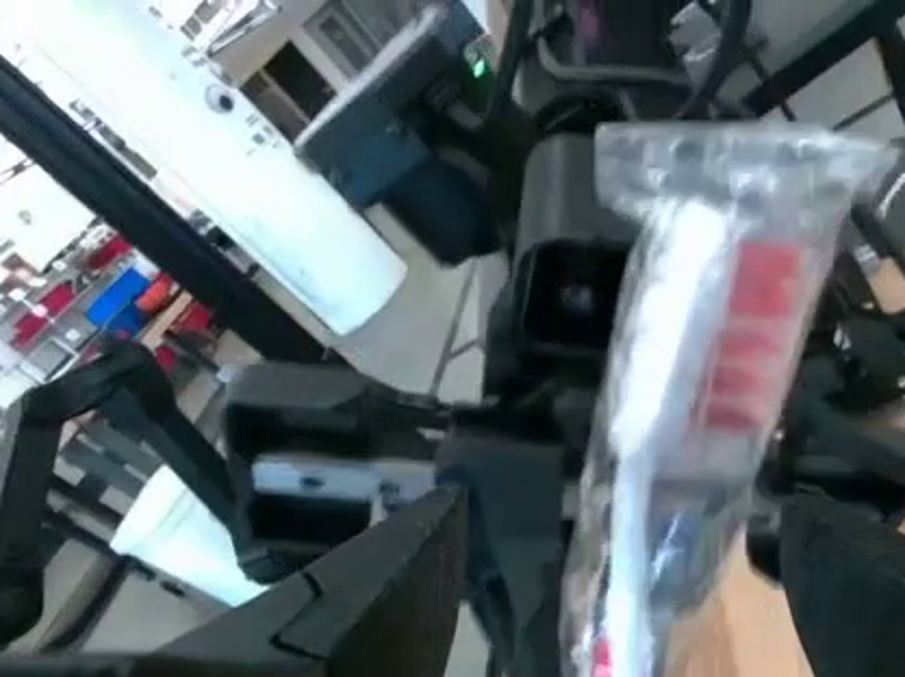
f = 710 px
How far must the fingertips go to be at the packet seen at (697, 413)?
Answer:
21 millimeters
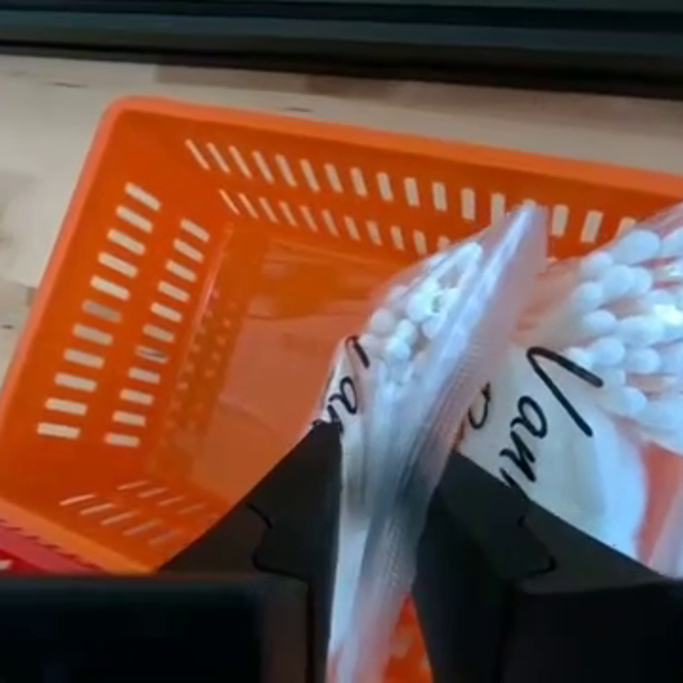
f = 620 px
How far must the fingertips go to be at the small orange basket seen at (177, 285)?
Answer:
104 millimeters
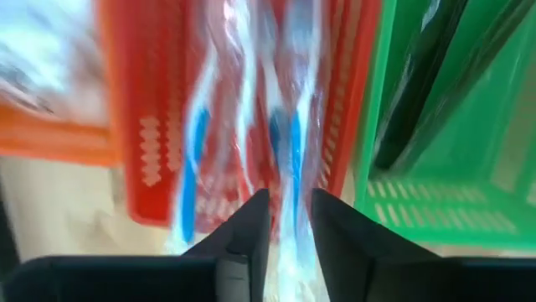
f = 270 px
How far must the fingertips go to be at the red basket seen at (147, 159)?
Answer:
89 millimeters
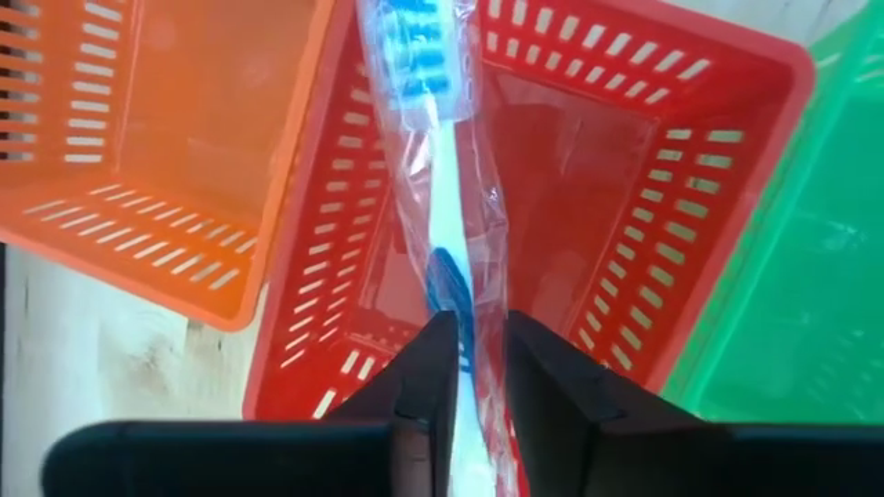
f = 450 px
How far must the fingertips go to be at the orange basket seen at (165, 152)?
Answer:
157 millimeters
